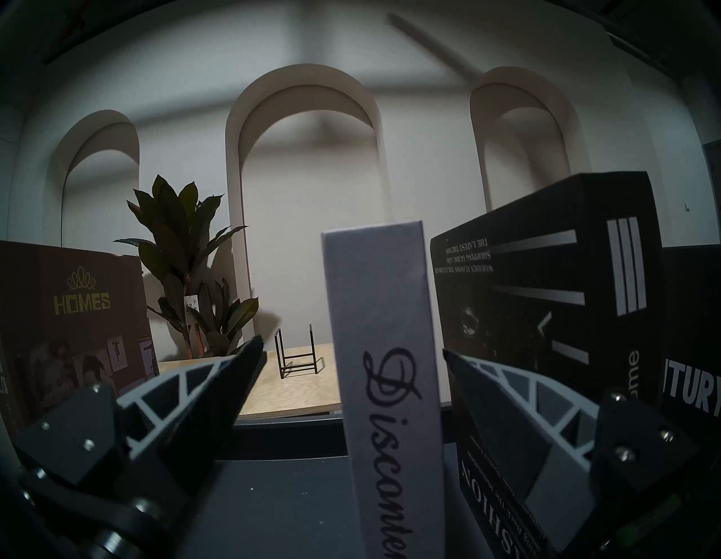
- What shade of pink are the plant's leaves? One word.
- Green
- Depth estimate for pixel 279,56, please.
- Roughly 1.31 m
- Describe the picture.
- A two-jawed gripper is around a pale upright book-like object, with dark and brown book-like boxes to the sides and a leafy plant and small wire stand on a wooden surface before a white wall with arched niches.
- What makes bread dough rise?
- Gas produced by yeast
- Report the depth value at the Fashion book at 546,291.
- Roughly 0.10 m
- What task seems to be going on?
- A gripper seems to be picking up or placing a pale, book-like object, perhaps to put it in the wire stand.
